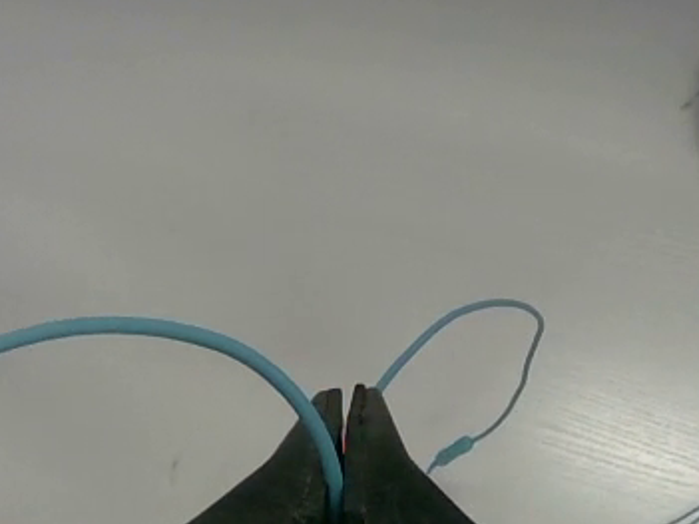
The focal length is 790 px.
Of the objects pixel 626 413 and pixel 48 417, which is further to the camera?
pixel 48 417

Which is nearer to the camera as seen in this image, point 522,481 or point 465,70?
point 522,481

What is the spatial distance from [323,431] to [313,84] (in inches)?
17.67

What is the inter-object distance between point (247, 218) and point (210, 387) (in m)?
0.112

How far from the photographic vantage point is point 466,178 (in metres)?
0.490

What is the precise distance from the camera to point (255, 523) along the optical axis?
0.274 feet

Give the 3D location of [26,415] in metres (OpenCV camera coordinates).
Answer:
(-0.193, 0.092, 0.473)

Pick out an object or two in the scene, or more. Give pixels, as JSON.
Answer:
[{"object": "thin pale-blue cable", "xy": [74, 327]}]

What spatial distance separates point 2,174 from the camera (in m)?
0.556

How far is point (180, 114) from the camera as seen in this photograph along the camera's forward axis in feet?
1.810

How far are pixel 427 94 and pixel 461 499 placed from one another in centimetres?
26.1

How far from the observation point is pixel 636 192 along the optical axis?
1.526ft

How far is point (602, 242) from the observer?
0.455m

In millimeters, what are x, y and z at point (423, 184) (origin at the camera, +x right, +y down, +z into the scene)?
(46, -48, 493)

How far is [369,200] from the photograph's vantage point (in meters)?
0.495

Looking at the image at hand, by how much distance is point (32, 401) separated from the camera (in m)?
0.476

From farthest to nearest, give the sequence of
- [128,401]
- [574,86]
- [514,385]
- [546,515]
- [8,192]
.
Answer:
[8,192] → [574,86] → [128,401] → [514,385] → [546,515]

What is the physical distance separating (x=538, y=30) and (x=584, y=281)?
0.185 metres
